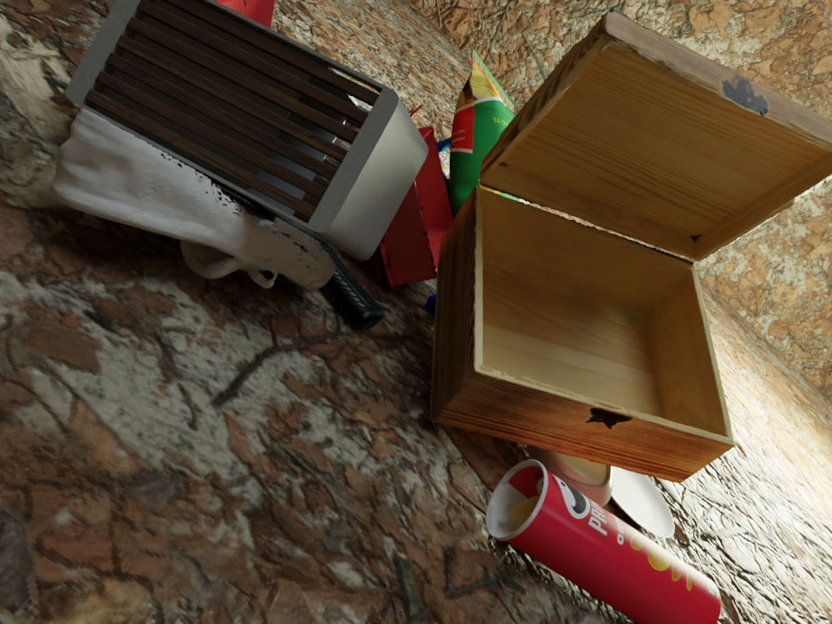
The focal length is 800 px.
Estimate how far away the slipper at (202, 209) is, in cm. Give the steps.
Opposite edges: (60, 146), (320, 288)
Physical size across the view ≈ 22.3 cm
Size in pixels = sqrt((320 - 60)^2 + (288 - 146)^2) = 296 px
Distance from the camera = focal length * physical size / size in pixels = 800 * 22.3 / 296 = 60.3 cm
